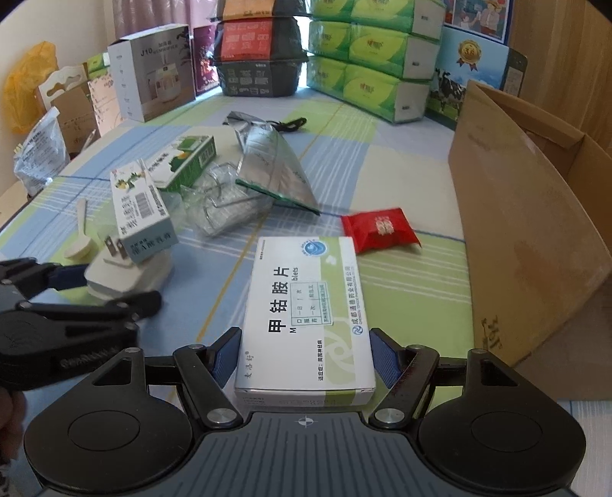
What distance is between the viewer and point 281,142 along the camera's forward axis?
26.8cm

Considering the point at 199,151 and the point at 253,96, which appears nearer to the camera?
the point at 199,151

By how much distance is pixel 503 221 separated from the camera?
16.8 cm

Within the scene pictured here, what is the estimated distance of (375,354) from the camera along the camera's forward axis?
0.405ft

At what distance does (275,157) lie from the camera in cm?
25.3

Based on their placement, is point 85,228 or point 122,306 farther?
point 85,228

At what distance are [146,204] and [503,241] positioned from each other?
258 mm

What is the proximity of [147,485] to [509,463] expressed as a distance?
0.07 meters

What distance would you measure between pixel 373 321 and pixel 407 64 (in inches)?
15.86

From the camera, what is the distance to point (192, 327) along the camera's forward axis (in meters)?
0.19

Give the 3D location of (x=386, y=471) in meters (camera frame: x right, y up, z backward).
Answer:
(0.015, -0.038, -0.041)

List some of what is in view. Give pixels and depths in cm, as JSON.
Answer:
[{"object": "tablet box", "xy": [306, 309], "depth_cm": 14.5}, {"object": "open cardboard box", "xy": [528, 215], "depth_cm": 13.1}, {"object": "red snack packet", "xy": [378, 231], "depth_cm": 23.5}, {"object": "humidifier carton", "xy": [153, 72], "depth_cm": 39.4}]

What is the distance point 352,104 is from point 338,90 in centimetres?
4.6

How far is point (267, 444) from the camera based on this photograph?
4.9 cm

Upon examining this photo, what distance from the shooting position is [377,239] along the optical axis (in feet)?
0.78

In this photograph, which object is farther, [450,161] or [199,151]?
[450,161]

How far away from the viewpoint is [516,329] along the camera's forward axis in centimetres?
12.6

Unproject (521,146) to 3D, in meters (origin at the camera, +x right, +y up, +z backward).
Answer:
(0.144, 0.079, -0.138)
